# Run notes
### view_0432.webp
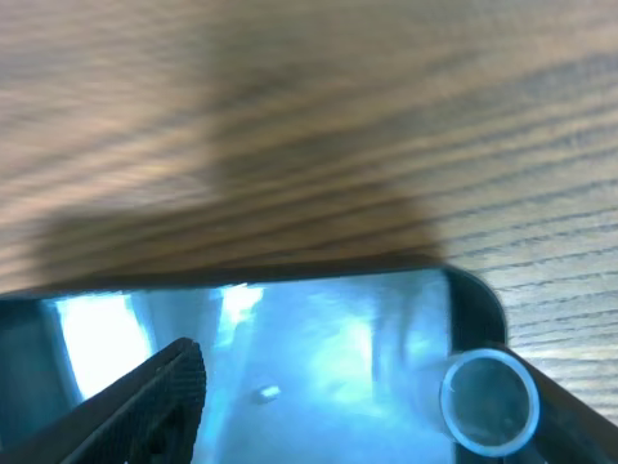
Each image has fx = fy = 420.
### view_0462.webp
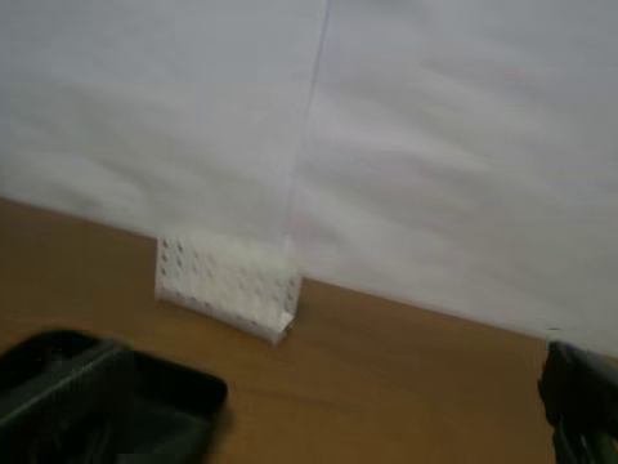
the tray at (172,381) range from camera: 38cm
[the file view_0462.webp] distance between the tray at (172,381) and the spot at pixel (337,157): 38cm
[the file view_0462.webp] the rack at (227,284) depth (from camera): 51cm
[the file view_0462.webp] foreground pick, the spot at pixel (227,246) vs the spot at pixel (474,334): The spot at pixel (227,246)
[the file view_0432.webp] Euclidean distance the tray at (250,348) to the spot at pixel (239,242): 5cm
